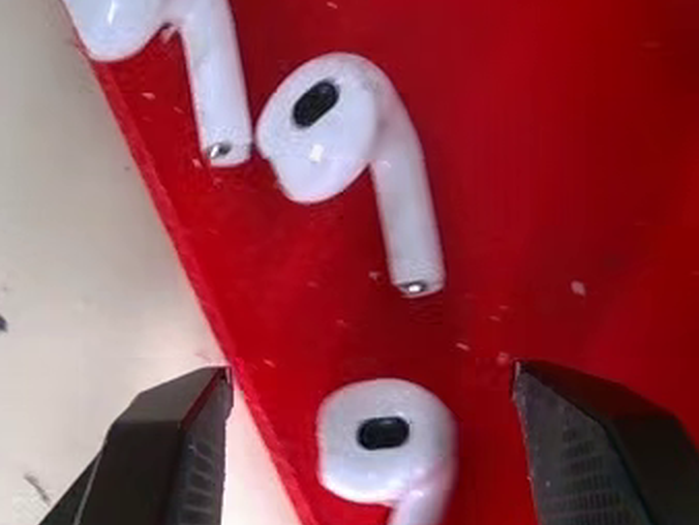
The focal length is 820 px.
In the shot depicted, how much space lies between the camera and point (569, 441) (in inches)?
3.20

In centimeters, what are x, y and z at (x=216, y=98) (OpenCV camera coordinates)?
(-1.8, -2.2, 11.3)

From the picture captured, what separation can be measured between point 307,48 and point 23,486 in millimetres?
84

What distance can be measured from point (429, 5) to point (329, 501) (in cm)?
7.6

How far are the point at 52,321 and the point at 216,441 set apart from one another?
56 millimetres

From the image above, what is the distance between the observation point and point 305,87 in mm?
110

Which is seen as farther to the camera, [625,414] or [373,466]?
[373,466]

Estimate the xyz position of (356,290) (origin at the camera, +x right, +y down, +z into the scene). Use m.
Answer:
(0.001, 0.004, 0.122)

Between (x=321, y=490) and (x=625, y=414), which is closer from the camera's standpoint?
(x=625, y=414)

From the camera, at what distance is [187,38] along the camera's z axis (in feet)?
0.373

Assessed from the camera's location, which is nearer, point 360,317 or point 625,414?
point 625,414

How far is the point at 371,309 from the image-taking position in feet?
0.401

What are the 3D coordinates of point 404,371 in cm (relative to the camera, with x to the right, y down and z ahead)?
(0.8, 1.6, 12.2)

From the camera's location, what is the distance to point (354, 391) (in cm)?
11.3

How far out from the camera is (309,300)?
122mm

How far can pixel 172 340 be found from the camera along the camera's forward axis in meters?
0.127

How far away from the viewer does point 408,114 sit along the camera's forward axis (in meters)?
0.125

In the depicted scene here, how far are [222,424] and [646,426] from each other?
0.148 feet

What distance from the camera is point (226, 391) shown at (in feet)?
0.308

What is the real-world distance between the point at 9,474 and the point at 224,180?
0.202ft

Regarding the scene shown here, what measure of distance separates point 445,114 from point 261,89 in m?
0.028
